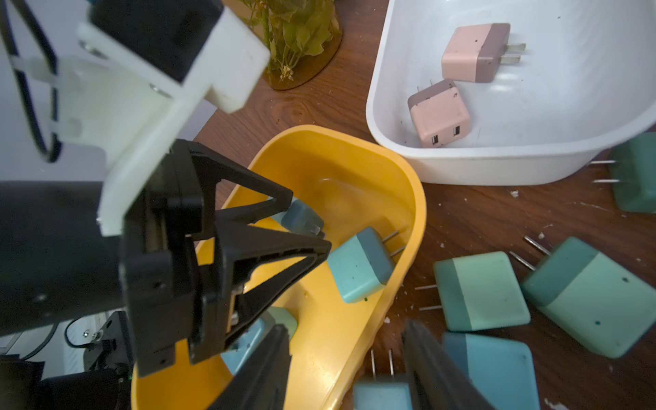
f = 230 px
From this vantage point, how far off is point (568, 381)?
=> Roughly 13.4 cm.
Give me the range from the camera to point (332, 324).
=> Roughly 20.1 cm.
How far into the scene is point (418, 132), counting from the camera?
=> Roughly 21.5 cm.
Roughly how far is point (568, 381) from point (418, 132) in the actual scene?
=> Roughly 18.9 cm.
